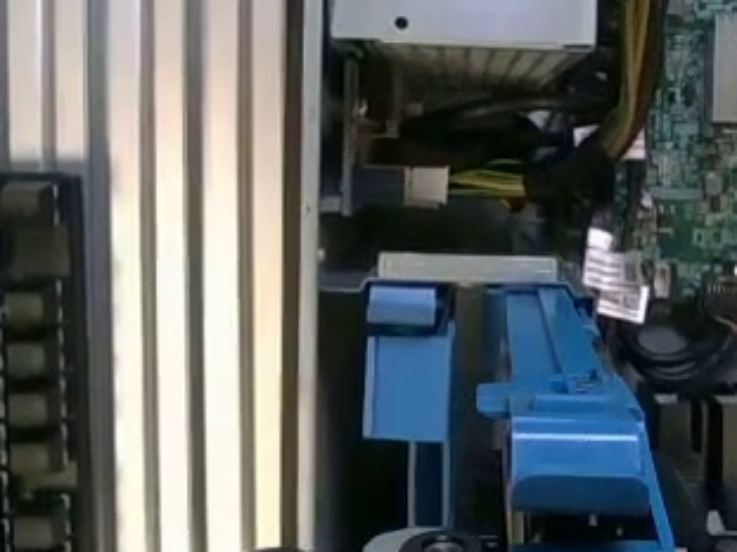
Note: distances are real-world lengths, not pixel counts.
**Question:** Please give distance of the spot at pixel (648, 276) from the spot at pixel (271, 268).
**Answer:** 16 centimetres

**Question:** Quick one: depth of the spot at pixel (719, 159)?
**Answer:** 35 centimetres

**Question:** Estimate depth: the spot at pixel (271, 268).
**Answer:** 40 centimetres

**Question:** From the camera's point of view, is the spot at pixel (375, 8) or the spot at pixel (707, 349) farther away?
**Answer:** The spot at pixel (707, 349)

